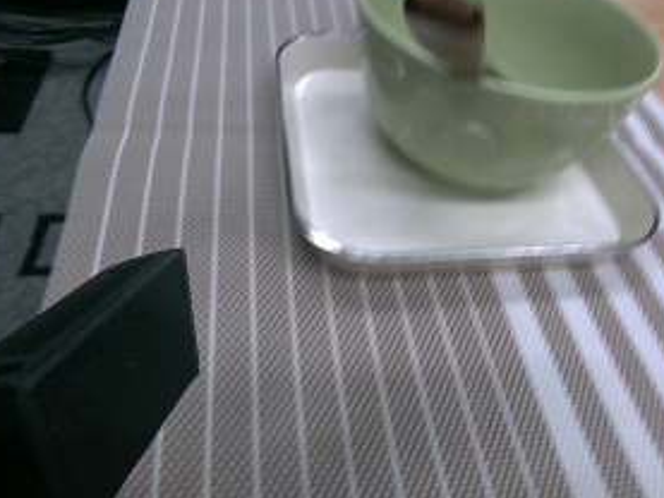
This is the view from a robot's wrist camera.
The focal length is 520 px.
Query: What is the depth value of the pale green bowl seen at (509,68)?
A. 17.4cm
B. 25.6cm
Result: B. 25.6cm
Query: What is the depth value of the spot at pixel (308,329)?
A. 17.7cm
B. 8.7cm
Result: A. 17.7cm
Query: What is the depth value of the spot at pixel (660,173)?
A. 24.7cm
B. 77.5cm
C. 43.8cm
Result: A. 24.7cm
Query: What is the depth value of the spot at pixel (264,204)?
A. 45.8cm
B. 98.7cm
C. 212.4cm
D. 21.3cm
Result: D. 21.3cm
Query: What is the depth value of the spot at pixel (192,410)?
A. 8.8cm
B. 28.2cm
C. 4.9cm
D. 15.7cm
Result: D. 15.7cm
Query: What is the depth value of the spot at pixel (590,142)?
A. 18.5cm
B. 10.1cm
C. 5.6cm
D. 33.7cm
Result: A. 18.5cm
